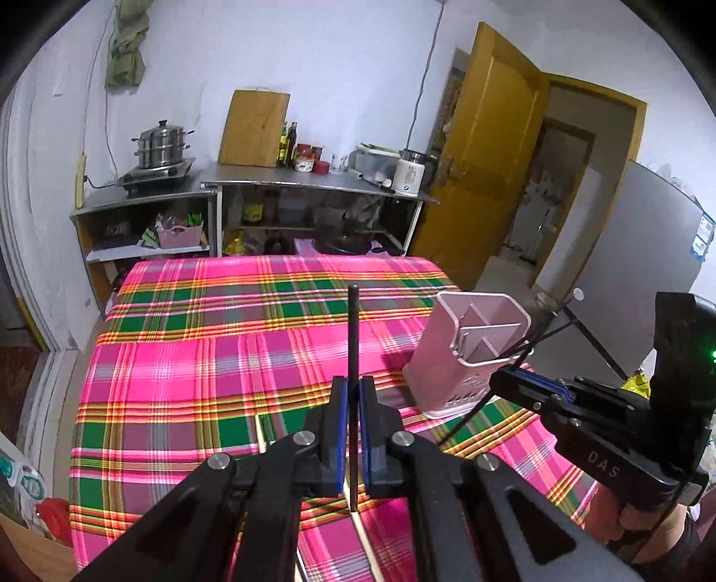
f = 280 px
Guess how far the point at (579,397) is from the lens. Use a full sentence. Relative to the camera, the point at (579,397) sits at a depth of 14.3cm.
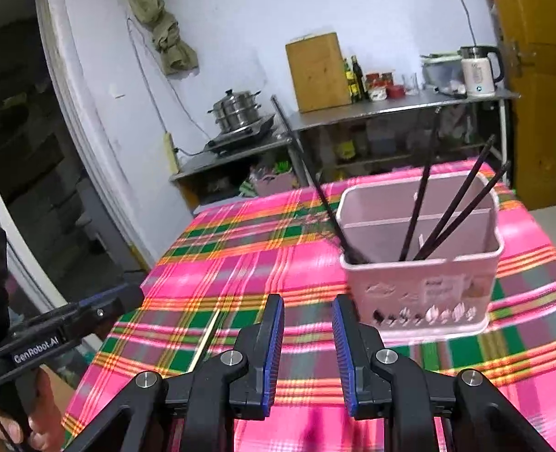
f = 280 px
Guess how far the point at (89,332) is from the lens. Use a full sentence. Relative to the camera, the point at (89,332) sits at a depth of 14.4cm.
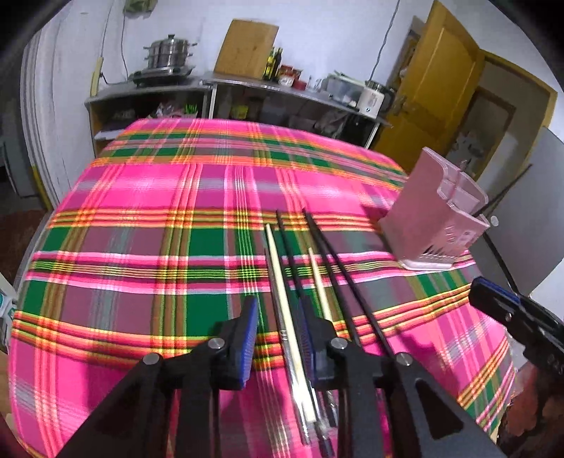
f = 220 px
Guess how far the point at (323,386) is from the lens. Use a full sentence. Relative to the camera, the point at (323,386) sits at a depth of 6.7cm.
